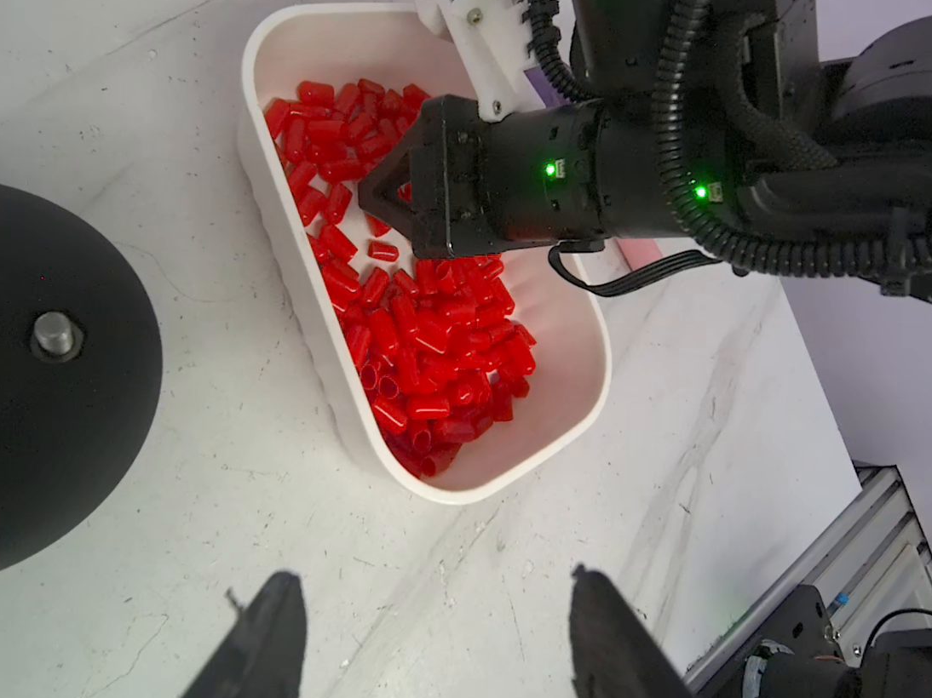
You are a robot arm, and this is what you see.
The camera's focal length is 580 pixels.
[request] how much do we shift the wrist sideways to center the fingers on the white tray at pixel x=566, y=394
(in millimetres) Answer in a sentence.
[reply] It's 71 mm to the right.
[request] Is the gripper going to be short of the white tray at pixel x=566, y=394 even after moving 500 mm in the direction it points? Write 1 for yes and 0 for no.
[reply] 0
